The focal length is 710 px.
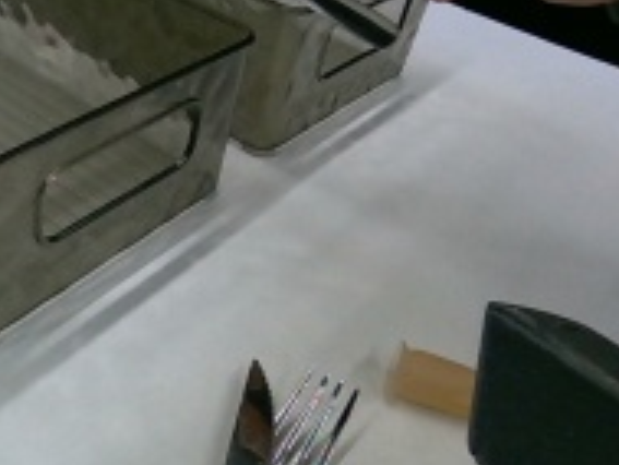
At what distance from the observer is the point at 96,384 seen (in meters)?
0.234

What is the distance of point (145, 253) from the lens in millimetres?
290

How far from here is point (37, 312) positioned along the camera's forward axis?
251mm

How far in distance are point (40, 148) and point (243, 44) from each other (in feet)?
0.341

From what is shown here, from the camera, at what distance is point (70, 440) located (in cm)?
21.5

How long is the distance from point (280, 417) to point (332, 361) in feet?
0.119

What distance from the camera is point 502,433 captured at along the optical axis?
0.096 m

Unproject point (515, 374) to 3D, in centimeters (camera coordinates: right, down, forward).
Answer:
(2.5, 1.8, 9.4)

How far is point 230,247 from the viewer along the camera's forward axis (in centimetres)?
30.7

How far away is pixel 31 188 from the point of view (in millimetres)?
212

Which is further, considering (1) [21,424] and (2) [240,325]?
(2) [240,325]

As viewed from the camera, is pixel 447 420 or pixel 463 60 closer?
pixel 447 420

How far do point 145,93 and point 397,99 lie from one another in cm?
23.0

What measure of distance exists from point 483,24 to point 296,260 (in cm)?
32.1

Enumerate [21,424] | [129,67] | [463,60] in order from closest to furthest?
[21,424] < [129,67] < [463,60]

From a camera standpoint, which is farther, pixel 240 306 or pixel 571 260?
pixel 571 260

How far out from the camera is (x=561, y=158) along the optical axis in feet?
1.419

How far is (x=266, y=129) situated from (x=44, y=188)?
0.158 m

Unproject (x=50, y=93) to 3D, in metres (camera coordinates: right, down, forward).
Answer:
(-0.135, -0.074, 0.362)

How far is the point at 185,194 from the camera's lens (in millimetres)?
309

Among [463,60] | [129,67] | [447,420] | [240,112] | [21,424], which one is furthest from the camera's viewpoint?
[463,60]

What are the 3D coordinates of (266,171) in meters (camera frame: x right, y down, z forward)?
(-0.022, -0.029, 0.356)

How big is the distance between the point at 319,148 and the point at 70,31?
14.0 centimetres
